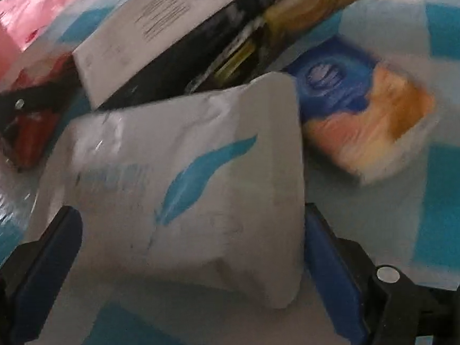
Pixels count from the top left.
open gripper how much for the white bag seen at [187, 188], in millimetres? approximately 78 mm
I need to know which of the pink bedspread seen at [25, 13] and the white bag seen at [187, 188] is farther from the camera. the pink bedspread
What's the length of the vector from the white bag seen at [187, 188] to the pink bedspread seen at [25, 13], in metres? approximately 0.921 m
